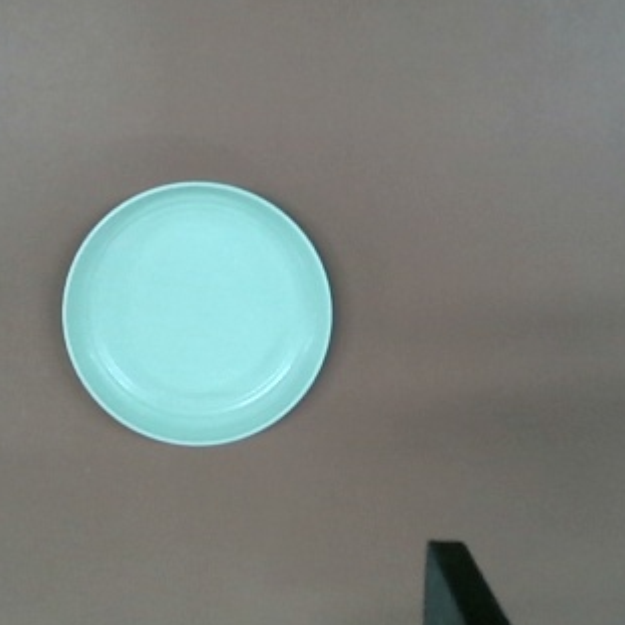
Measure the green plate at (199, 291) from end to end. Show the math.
Real span ≈ 19.8 cm
Endpoints: (63, 314), (331, 314)
Span in the image = 331 - 63 = 268 px
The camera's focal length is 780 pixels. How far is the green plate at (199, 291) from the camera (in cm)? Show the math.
Distance from the camera = focal length · real span / span in the image = 780 · 19.8 / 268 = 57.6 cm
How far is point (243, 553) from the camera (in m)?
0.63
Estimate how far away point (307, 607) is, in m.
0.64
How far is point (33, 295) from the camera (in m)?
0.59
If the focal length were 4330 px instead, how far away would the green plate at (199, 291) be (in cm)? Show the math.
Distance from the camera = focal length · real span / span in the image = 4330 · 19.8 / 268 = 319.9 cm
